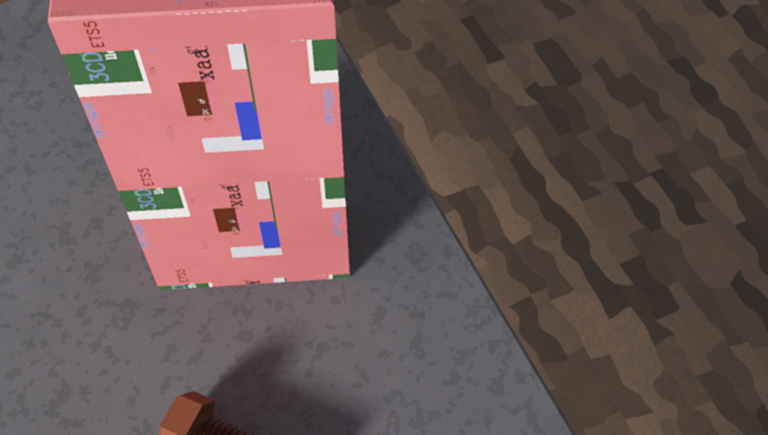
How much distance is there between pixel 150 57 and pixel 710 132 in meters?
1.218

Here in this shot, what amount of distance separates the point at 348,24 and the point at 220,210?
3.772 ft

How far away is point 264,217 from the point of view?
16.07 inches

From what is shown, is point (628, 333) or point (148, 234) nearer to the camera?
point (148, 234)

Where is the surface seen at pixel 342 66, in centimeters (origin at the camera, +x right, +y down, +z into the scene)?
(-2.1, -7.7, 52.1)

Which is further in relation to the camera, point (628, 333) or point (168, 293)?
point (628, 333)

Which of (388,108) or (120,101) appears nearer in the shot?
(120,101)

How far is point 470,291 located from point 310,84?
0.508ft

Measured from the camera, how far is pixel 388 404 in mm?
430

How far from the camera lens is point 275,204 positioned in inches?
15.77

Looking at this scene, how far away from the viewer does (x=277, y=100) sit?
1.127ft

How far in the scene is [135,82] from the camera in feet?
1.083

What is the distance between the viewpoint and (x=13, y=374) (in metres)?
0.436

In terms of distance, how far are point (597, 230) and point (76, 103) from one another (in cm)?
93.7

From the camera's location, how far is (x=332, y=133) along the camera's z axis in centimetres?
36.3

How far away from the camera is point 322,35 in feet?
1.041

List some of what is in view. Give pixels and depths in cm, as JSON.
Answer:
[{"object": "box", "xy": [216, 131], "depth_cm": 35.6}]

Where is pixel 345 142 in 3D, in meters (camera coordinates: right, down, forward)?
(-0.019, -0.036, 0.497)
